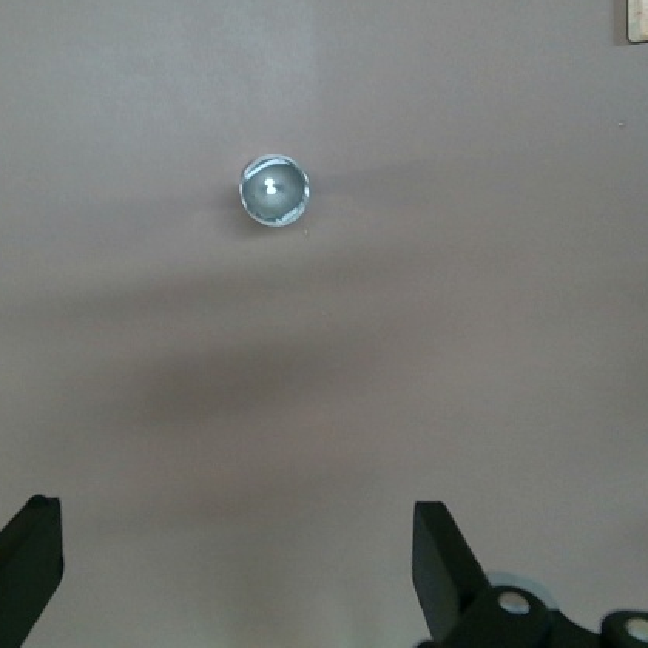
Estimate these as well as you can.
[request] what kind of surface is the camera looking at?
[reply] A mostly bare, smooth grey-brown surface with soft shadows and reflections.
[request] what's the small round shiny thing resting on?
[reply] On the plain flat surface
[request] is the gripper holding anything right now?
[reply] No, the jaws are empty.
[request] Along the approach vector, what's the offset from the TCP to the metal jigger cup located at (275,190)? Say it as you would aloud.
[reply] Thirty centimetres.
[request] In the gripper's frame, what is the left/right and up/down move toward the metal jigger cup located at (275,190)? Say it as you would aloud.
[reply] One centimetre to the right, eleven centimetres up.
